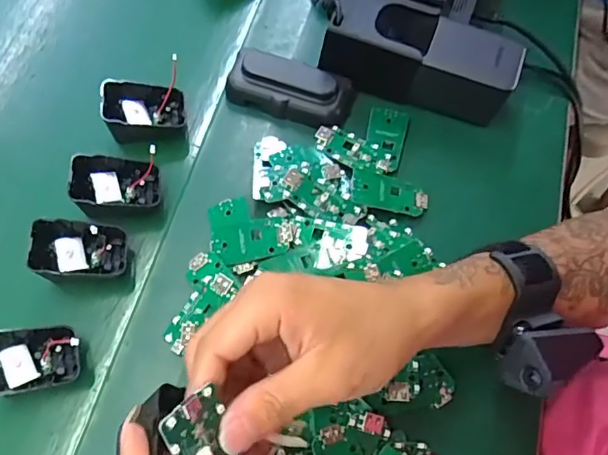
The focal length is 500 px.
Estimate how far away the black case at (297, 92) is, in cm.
43.8
